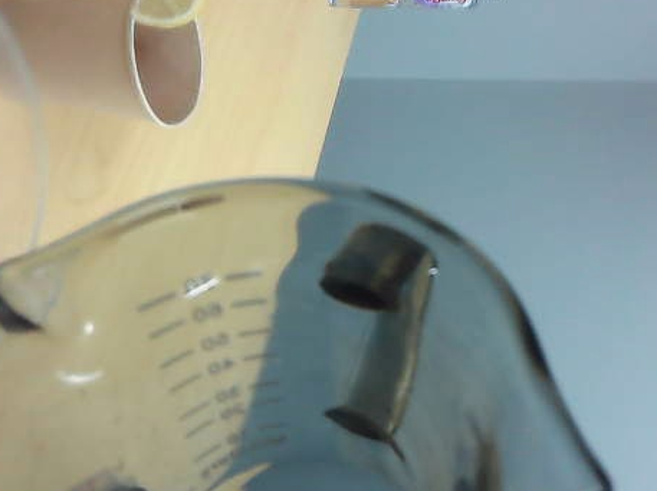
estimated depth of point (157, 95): 376 millimetres
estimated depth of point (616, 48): 2264 millimetres
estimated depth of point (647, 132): 2238 millimetres
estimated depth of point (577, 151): 2300 millimetres
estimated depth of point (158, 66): 383 millimetres
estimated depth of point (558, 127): 2407 millimetres
